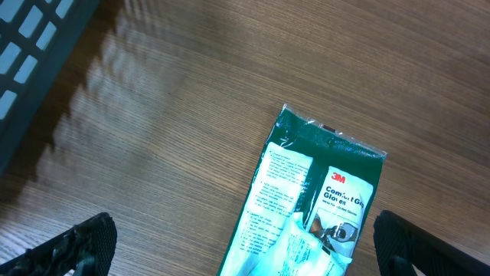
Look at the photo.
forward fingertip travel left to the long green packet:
151 millimeters
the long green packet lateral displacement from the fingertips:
Right by 76 millimeters
